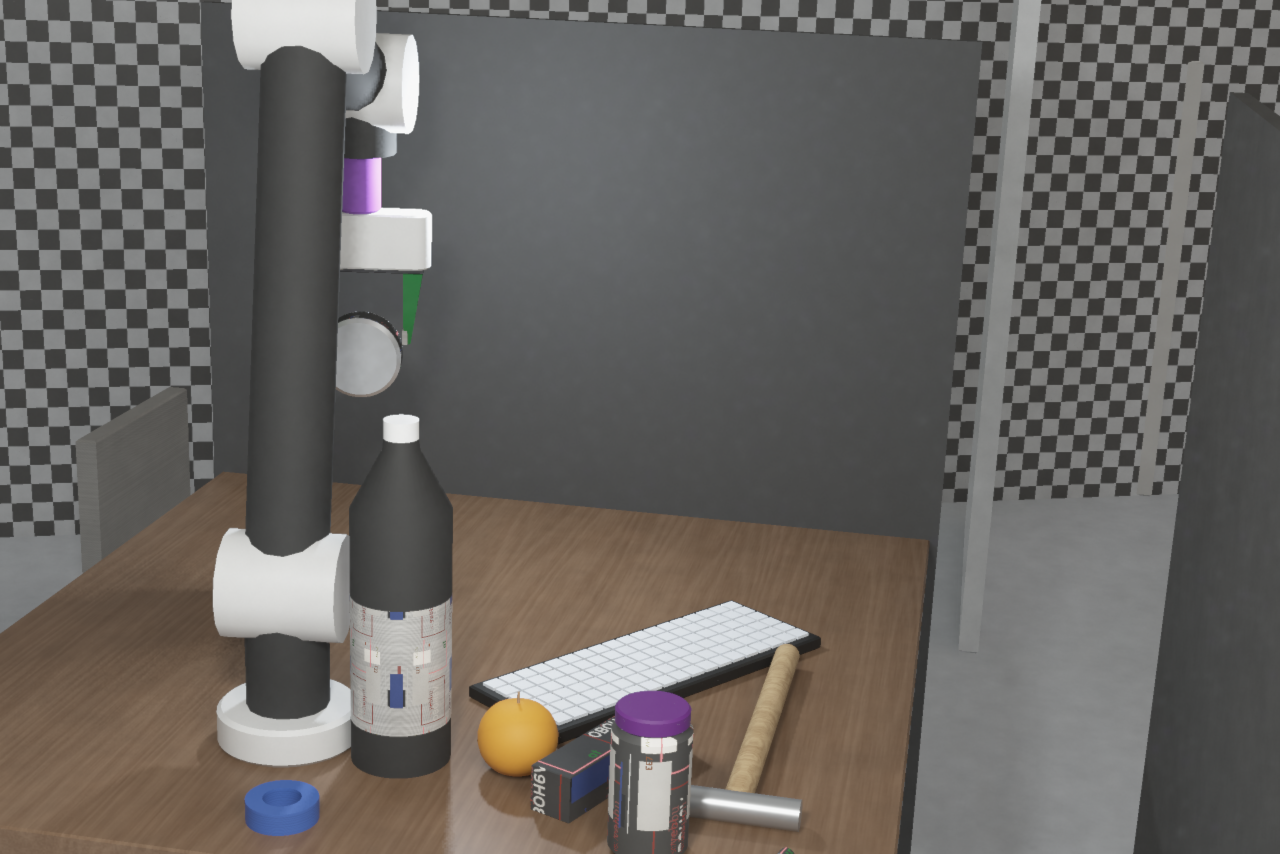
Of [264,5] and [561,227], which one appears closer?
[264,5]

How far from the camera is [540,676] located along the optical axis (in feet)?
5.734

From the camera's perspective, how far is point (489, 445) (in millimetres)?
2291

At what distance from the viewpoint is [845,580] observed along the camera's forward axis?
81.65 inches

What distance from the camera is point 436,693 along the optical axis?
5.142ft

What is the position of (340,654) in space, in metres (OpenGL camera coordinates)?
(-0.300, -0.228, -1.822)

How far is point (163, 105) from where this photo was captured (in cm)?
364.6

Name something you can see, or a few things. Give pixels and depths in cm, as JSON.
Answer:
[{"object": "bottle", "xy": [400, 611], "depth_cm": 152.9}]

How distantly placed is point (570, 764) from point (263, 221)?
529 millimetres

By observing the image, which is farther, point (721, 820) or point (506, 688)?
point (506, 688)

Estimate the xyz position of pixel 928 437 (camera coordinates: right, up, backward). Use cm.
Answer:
(34.7, -1.3, -218.2)

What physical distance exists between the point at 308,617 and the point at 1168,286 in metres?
3.122

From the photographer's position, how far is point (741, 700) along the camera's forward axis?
175.2cm

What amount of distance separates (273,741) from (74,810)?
0.566ft

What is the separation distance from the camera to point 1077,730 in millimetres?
3115

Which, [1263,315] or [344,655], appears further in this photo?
[344,655]

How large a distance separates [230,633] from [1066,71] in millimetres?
2952

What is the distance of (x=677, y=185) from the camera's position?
2157 millimetres
